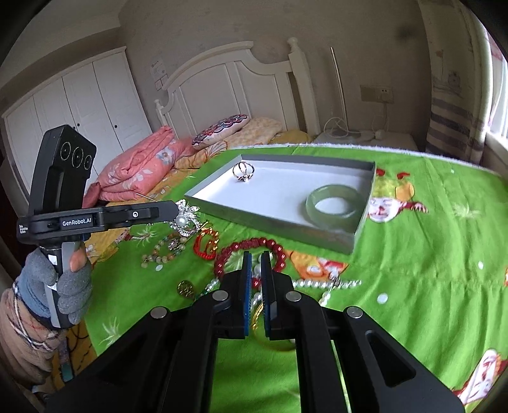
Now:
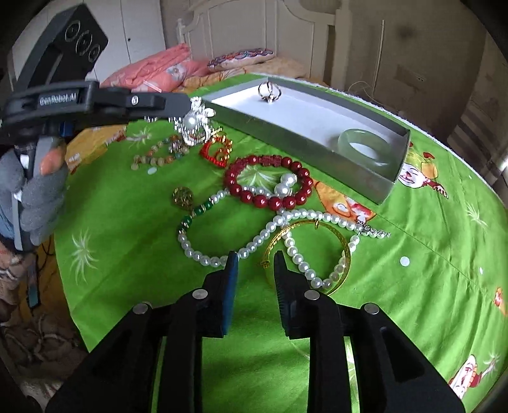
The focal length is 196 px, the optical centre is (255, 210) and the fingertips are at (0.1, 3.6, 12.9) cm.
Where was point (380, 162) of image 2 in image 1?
[347, 213]
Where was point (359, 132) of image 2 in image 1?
[324, 188]
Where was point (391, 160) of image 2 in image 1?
[358, 206]
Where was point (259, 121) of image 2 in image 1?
[235, 211]
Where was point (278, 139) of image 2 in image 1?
[254, 222]
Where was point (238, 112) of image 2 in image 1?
[217, 204]
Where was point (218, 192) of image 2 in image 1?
[212, 281]
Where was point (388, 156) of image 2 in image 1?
[355, 201]
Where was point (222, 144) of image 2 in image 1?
[210, 236]
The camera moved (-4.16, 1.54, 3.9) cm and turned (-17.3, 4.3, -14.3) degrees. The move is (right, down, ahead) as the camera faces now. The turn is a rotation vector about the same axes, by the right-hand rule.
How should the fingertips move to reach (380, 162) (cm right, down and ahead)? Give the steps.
Same point in image 1: (347, 213)
Lens distortion: too large to triangulate
Depth ≈ 17.3 cm
Right of the camera ≈ 13.2 cm
Down from the camera ≈ -5.0 cm
Offset = (right, down, depth) − fingertips = (13.2, -5.0, 17.3) − (0.1, 3.6, 12.9) = (13.1, -8.6, 4.4) cm
Would the fingertips close on that exact spot? no
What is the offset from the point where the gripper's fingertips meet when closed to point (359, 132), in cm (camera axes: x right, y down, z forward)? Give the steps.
Same point in image 1: (324, 188)
Lens distortion: too large to triangulate
Depth ≈ 21.2 cm
Right of the camera ≈ 13.4 cm
Down from the camera ≈ -10.0 cm
Offset = (right, down, depth) − fingertips = (13.4, -10.0, 21.2) − (0.1, 3.6, 12.9) = (13.3, -13.6, 8.3) cm
Would the fingertips close on that exact spot? no
